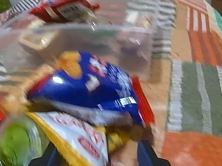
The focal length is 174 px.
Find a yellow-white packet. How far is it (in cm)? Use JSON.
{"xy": [81, 143], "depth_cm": 10.7}
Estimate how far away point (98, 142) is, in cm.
12.1
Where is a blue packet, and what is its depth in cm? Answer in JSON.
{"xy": [98, 84], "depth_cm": 13.9}
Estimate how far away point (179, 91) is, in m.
0.189
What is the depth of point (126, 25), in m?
0.224
